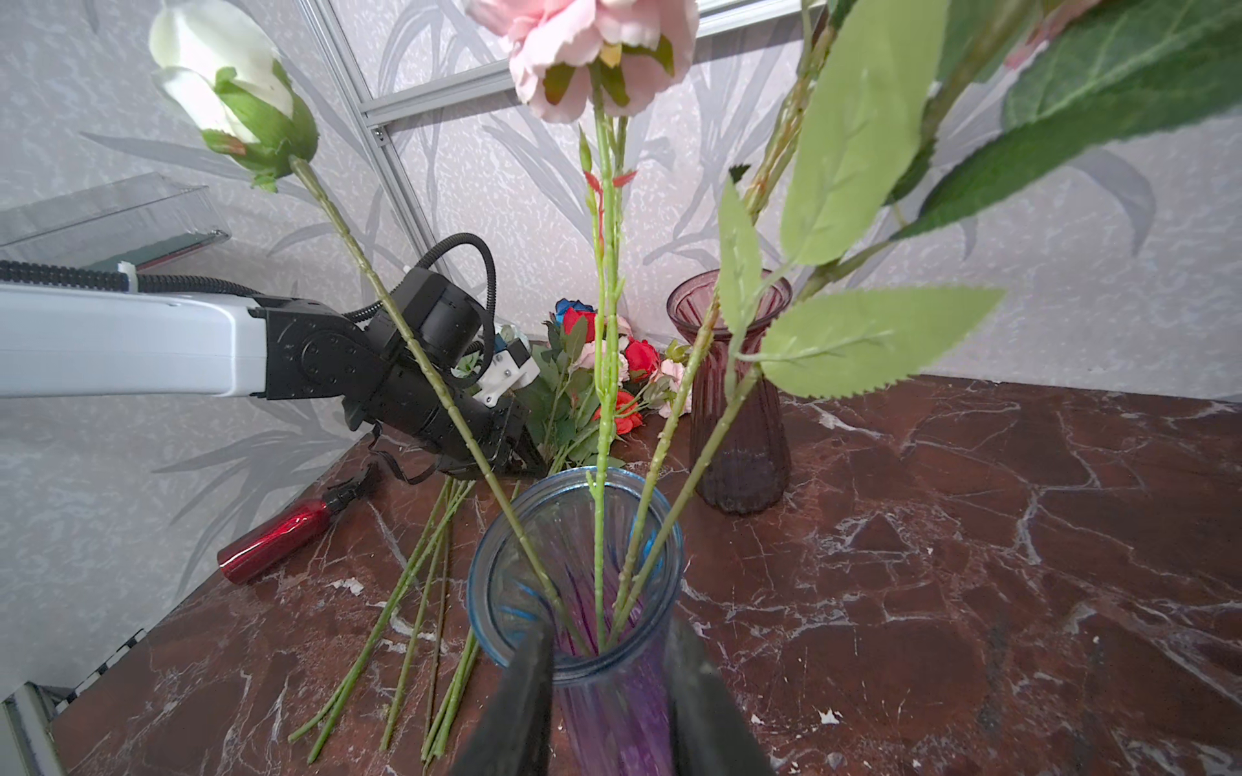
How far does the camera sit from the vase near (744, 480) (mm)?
418 millimeters

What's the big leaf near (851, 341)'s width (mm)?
24 millimeters

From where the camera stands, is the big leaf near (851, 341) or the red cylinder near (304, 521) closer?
the big leaf

